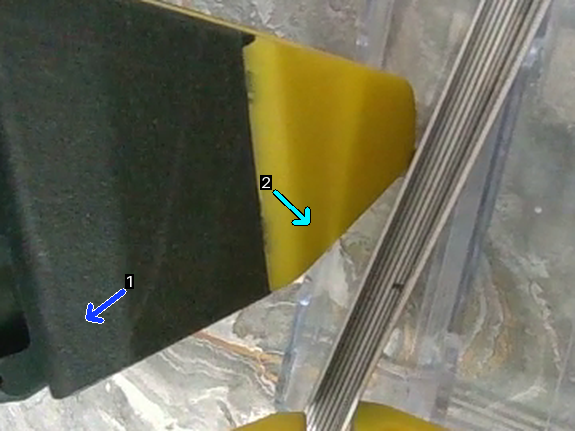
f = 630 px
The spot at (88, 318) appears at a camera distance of 84mm.
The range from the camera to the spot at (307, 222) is 89mm.
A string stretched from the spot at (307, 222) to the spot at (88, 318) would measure 32mm.
